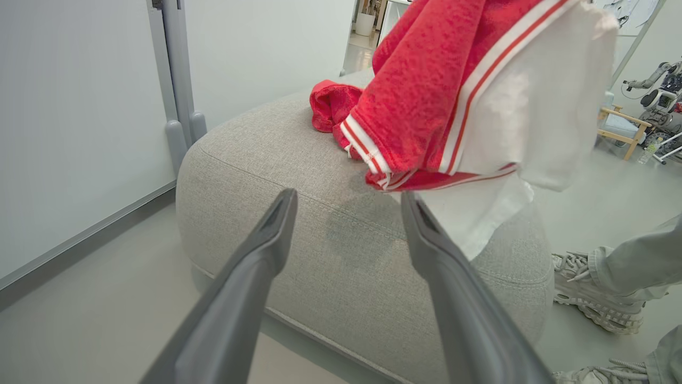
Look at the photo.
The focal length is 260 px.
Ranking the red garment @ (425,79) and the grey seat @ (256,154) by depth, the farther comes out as the grey seat.
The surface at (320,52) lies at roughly 112 centimetres from the camera.
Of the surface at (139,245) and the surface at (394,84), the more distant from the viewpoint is the surface at (139,245).
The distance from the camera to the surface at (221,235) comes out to 36 centimetres.
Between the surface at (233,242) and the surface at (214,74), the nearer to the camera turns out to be the surface at (233,242).
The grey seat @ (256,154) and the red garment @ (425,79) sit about 25 centimetres from each other.
